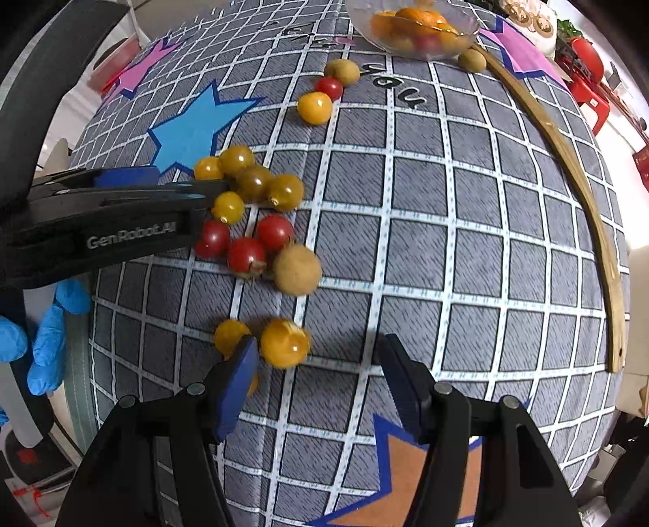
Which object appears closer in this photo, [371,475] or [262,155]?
[371,475]

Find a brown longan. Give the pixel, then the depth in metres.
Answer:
(297, 268), 0.115 metres

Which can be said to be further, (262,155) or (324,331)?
(262,155)

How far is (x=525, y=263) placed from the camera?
0.114 metres

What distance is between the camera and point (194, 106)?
175 millimetres

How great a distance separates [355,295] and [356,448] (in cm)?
8.9

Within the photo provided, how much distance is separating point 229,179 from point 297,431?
15.7cm

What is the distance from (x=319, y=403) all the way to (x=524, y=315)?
0.433ft

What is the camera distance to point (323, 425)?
0.121 meters

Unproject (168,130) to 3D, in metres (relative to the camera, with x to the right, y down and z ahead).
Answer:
(-0.143, -0.138, 0.175)

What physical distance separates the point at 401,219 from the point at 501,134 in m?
0.118

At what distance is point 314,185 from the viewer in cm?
14.1

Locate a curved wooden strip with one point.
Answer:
(568,162)

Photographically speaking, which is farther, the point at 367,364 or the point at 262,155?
the point at 262,155

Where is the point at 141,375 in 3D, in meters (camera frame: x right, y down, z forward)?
(-0.134, 0.075, 0.143)

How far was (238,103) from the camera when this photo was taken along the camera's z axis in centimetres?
16.4

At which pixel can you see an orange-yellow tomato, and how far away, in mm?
(284, 343), 111 mm

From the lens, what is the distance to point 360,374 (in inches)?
4.82

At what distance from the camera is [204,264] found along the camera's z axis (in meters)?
0.145

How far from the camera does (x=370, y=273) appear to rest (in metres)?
0.129
